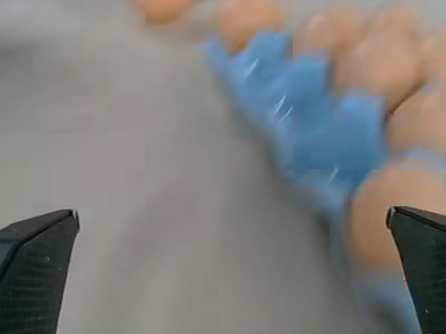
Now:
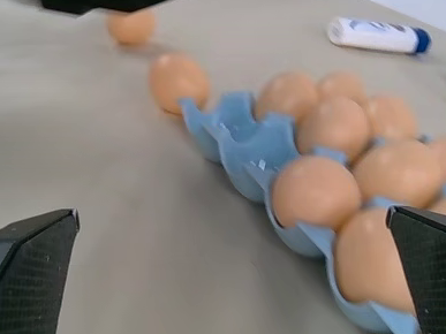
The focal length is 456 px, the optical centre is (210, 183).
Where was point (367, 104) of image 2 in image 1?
[422, 39]
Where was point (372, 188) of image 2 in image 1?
[408, 137]
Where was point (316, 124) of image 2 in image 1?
[353, 64]
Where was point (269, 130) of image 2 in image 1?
[299, 71]
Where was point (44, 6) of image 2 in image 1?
moved
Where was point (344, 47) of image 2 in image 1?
out of view
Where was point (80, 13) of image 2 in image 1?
moved
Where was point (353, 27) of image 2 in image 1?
out of view
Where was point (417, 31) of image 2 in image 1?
out of view
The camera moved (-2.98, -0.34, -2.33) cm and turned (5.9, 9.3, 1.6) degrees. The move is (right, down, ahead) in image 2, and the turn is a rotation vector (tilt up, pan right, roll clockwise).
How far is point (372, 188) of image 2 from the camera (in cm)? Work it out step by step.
In image 1: (408, 137)
Lens distortion: small
With the camera's turn undone = (408, 137) rotated by (-5.9, -9.3, -1.6) degrees = (324, 181)
Disparity in x = 324 - 372 = -48 px
Pixels from centre = 324 - 210 = 114 px
Depth = (focal length * move right - pixels from centre * move ahead) / disparity = (456 * (-2.98) - 114 * (-2.33)) / (-48) = (-1358.88 - (-265.62)) / (-48) = -1093.26 / (-48) = 22.8 cm
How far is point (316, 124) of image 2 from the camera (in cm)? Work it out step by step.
In image 1: (353, 64)
Lens distortion: small
With the camera's turn undone = (353, 64) rotated by (-5.9, -9.3, -1.6) degrees = (270, 114)
Disparity in x = 270 - 316 = -46 px
Pixels from centre = 270 - 210 = 60 px
Depth = (focal length * move right - pixels from centre * move ahead) / disparity = (456 * (-2.98) - 60 * (-2.33)) / (-46) = (-1358.88 - (-139.8)) / (-46) = -1219.08 / (-46) = 26.5 cm
